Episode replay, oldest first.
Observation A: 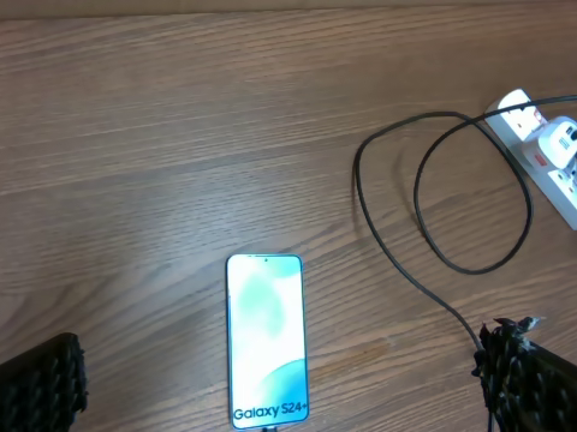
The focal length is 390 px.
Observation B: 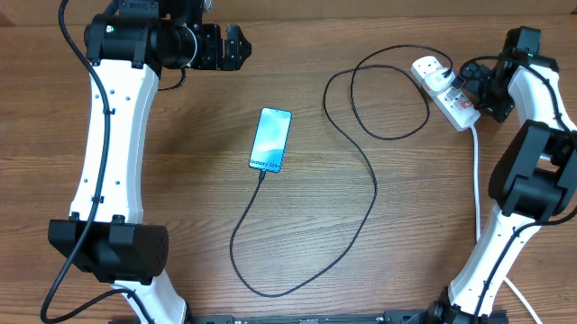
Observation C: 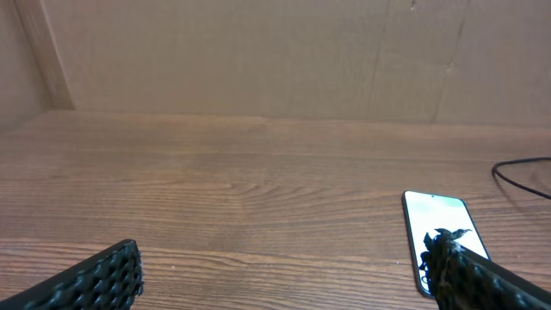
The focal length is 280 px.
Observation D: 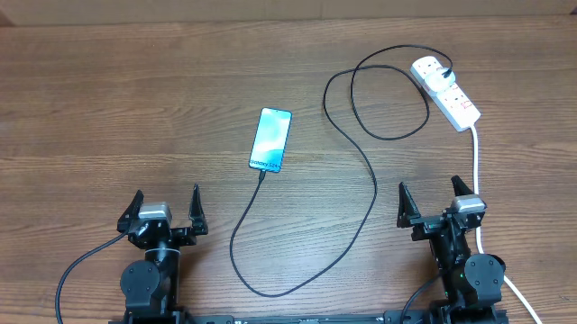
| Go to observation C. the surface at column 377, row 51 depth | 55 centimetres |
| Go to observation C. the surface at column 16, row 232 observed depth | 32 centimetres |
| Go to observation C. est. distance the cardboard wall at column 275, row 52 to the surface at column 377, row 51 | 20 centimetres |
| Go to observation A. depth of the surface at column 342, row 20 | 48 centimetres |
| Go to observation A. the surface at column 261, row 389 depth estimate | 36 centimetres |
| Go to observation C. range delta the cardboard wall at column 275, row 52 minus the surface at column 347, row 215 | 20 centimetres |
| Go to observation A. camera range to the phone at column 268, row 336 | 37 centimetres |
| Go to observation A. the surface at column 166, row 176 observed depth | 37 centimetres |
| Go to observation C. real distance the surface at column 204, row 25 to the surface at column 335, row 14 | 25 centimetres |
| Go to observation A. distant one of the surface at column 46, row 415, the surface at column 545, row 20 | the surface at column 545, row 20 |
